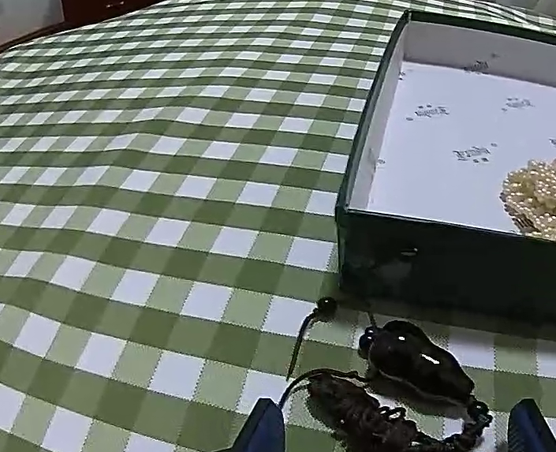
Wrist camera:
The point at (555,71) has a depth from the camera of 26.7 cm.
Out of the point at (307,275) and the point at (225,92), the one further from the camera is the point at (225,92).
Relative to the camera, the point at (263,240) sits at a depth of 17.9 cm.
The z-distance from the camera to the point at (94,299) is 16.5 cm.
